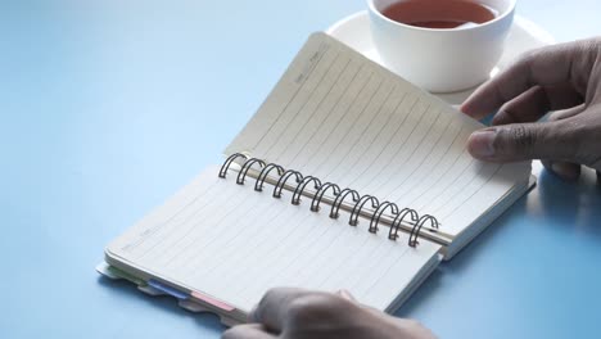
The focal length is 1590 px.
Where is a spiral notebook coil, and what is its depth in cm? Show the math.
Location: (337, 202)
Edge pixels: (224, 163), (434, 230)
Apparent size = √((434 − 224)² + (230 − 163)²) = 220 px
Physical size ≈ 12.0 cm
Depth = focal length × physical size / apparent size = 1590 × 12.0 / 220 = 86.7 cm
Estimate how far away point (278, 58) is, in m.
1.046
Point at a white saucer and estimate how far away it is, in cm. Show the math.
Location: (514, 46)
Edge pixels: (326, 31), (550, 44)
Apparent size = √((550 − 326)² + (44 − 31)²) = 224 px
Physical size ≈ 14.4 cm
Depth = focal length × physical size / apparent size = 1590 × 14.4 / 224 = 102.2 cm
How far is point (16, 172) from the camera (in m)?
0.925
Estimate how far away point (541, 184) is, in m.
0.908
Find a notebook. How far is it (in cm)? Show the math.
Location: (322, 195)
Edge pixels: (107, 269), (527, 165)
Apparent size = √((527 − 107)² + (269 − 165)²) = 433 px
Physical size ≈ 23.8 cm
Depth = focal length × physical size / apparent size = 1590 × 23.8 / 433 = 87.4 cm
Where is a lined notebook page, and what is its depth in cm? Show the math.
Location: (266, 247)
Edge pixels: (117, 239), (430, 262)
Apparent size = √((430 − 117)² + (262 − 239)²) = 314 px
Physical size ≈ 16.5 cm
Depth = focal length × physical size / apparent size = 1590 × 16.5 / 314 = 83.6 cm
